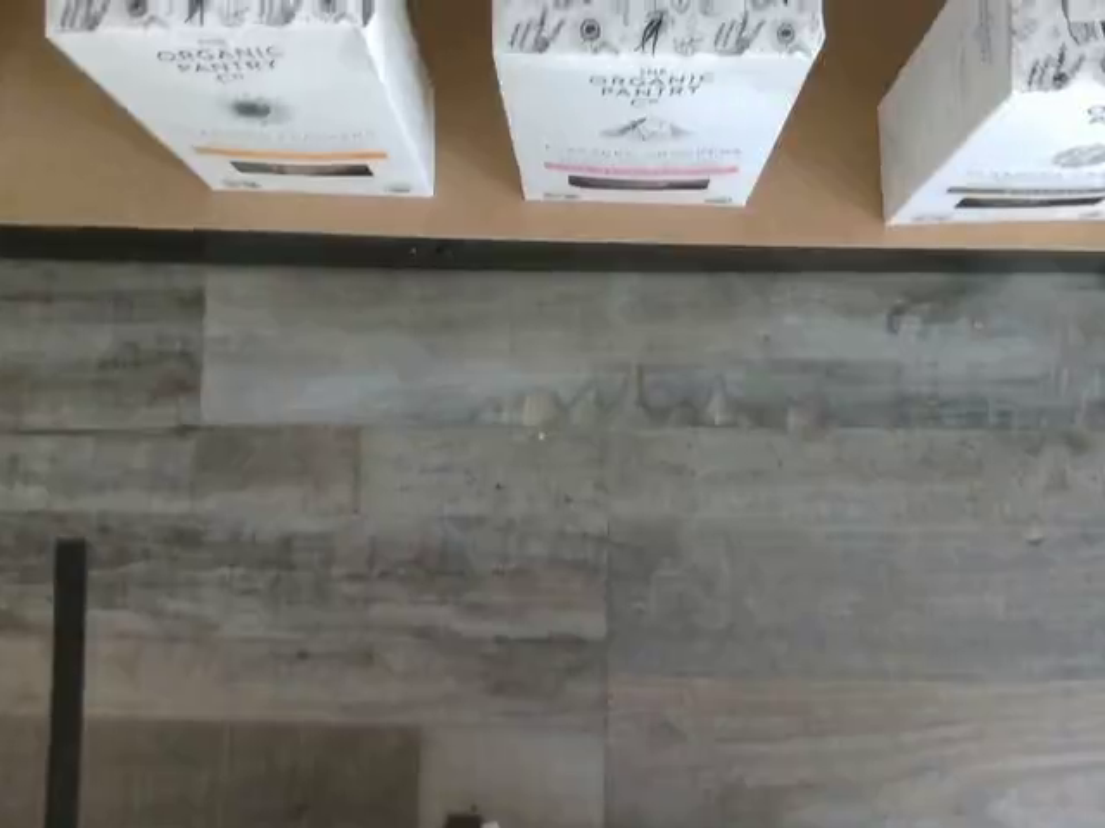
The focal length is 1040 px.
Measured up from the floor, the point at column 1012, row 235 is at 0.07 m.
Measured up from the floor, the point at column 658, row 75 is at 0.24 m.
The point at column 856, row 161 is 0.07 m above the floor.
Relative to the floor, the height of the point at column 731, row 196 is 0.09 m.
